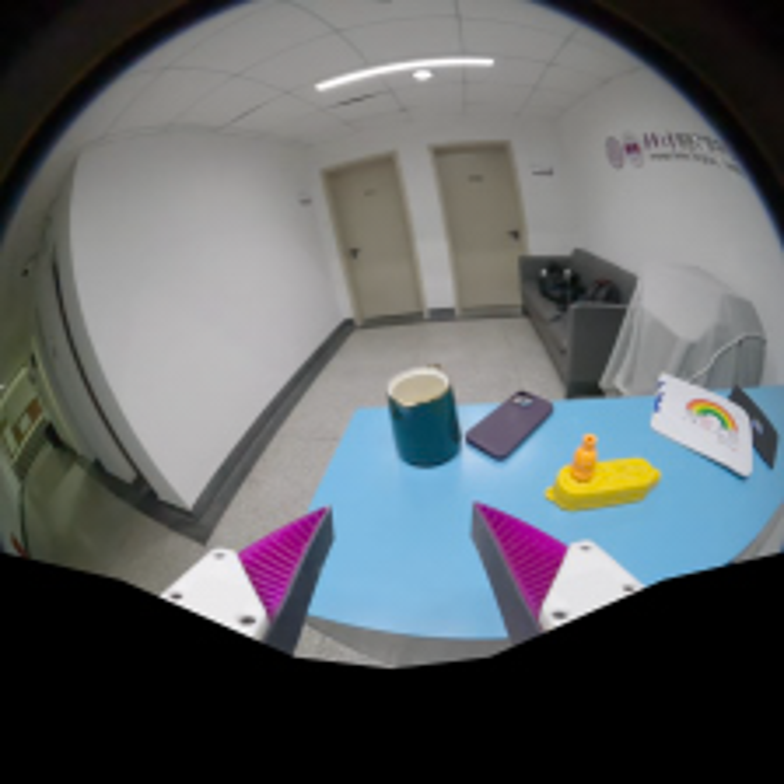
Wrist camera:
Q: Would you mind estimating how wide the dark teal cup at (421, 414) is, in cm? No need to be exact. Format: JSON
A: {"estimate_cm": 9}
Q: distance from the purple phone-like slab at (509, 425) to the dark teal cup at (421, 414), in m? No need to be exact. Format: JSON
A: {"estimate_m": 0.17}
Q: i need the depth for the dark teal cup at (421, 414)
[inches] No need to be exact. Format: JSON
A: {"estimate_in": 16}
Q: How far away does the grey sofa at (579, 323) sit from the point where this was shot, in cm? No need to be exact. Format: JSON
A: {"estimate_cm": 149}
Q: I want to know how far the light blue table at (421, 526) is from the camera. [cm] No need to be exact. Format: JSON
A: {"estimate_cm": 36}
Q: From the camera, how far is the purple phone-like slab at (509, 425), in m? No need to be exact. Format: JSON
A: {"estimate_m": 0.47}
